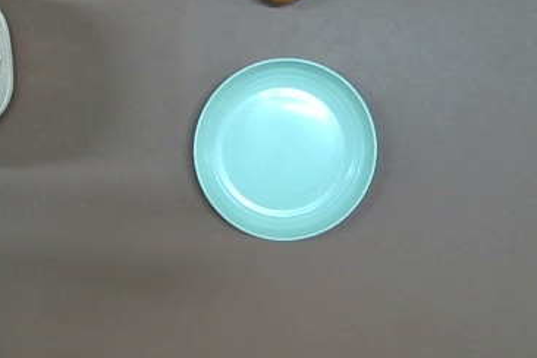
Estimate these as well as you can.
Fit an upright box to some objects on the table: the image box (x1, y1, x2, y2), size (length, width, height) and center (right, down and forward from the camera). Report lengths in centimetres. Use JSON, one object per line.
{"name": "turquoise plate", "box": [194, 59, 379, 241], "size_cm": [19.4, 19.4, 2.0], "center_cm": [1.8, -3.1, 63.2]}

